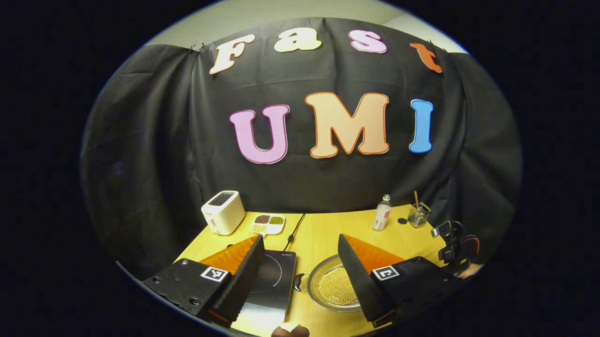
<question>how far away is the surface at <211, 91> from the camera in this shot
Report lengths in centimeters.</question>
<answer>approximately 59.6 centimeters</answer>
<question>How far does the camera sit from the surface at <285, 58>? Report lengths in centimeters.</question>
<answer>approximately 50.1 centimeters</answer>
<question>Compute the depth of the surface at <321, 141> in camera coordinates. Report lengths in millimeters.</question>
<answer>approximately 587 millimeters</answer>
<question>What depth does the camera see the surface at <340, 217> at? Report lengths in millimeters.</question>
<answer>approximately 678 millimeters</answer>
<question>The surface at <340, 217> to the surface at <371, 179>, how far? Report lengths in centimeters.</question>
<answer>approximately 25.5 centimeters</answer>
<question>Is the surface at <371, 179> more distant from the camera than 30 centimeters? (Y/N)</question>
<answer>Y</answer>
